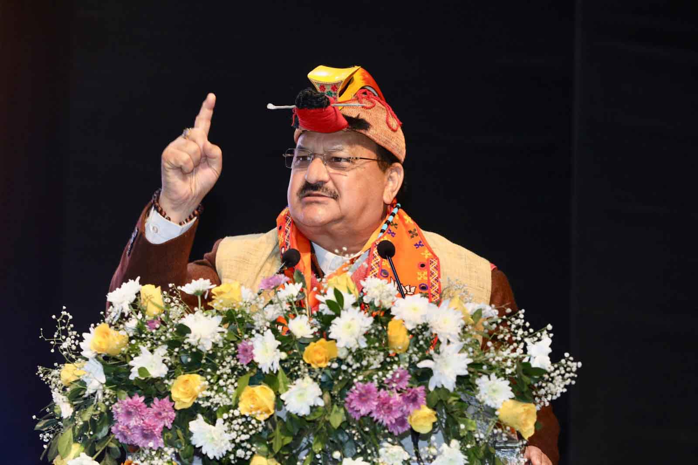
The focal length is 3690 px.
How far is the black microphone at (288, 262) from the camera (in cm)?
548.3
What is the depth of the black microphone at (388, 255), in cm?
552.8
